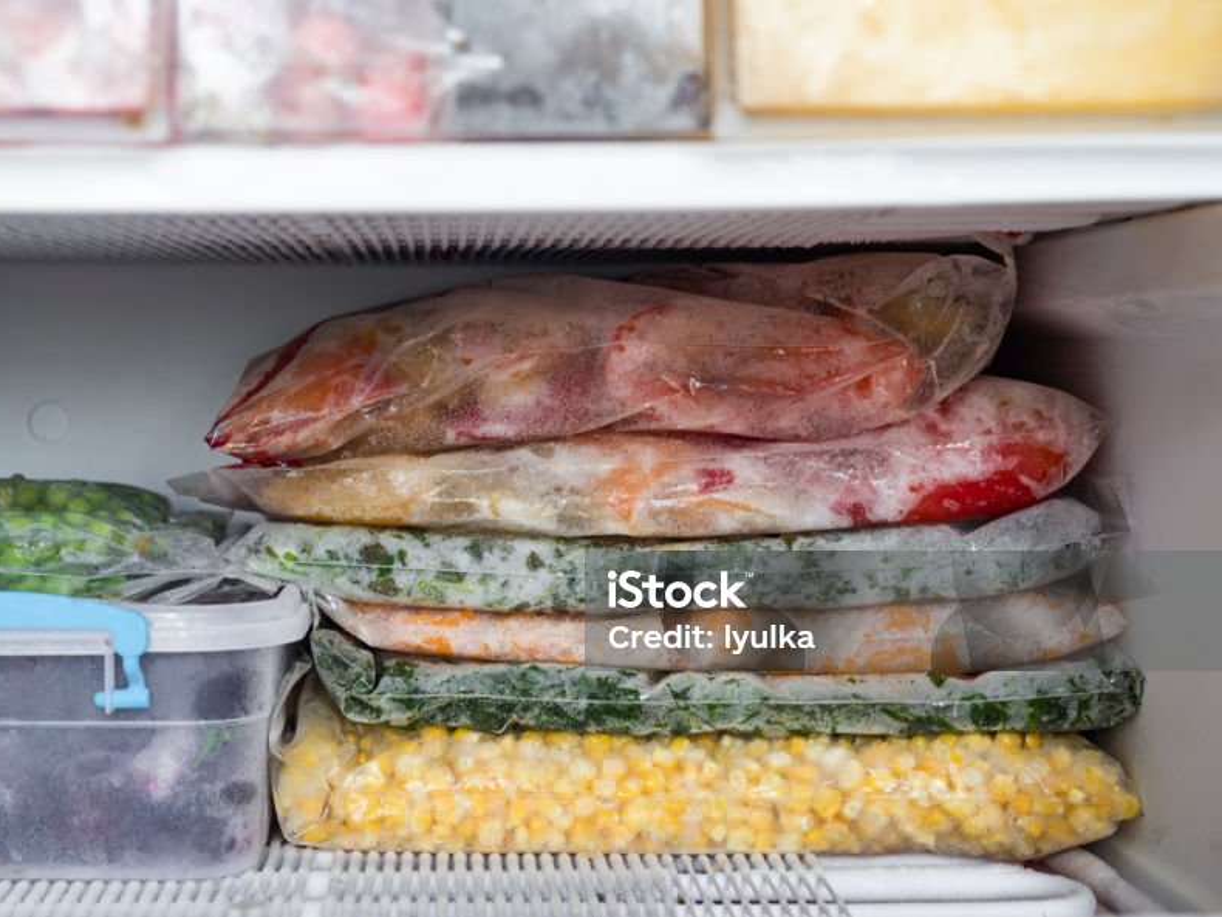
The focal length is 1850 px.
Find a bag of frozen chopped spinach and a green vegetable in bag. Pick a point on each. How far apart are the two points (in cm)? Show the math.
Bag of frozen chopped spinach: pixel (690, 562), depth: about 52.6 cm
Green vegetable in bag: pixel (721, 695), depth: about 52.2 cm
Offset across the image: about 3.8 cm
Depth offset = 52.6 - 52.2 = 0.4 cm
Straight-line distance = sqrt(offset across the image^2 + depth offset^2) = sqrt(3.8^2 + 0.4^2) = 3.8 cm
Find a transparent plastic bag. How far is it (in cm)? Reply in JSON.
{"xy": [699, 478], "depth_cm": 52.5}
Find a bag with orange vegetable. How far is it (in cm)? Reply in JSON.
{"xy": [823, 653], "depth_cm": 53.5}
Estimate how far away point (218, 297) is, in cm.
62.8
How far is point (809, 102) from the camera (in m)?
0.425
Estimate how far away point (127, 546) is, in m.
0.517
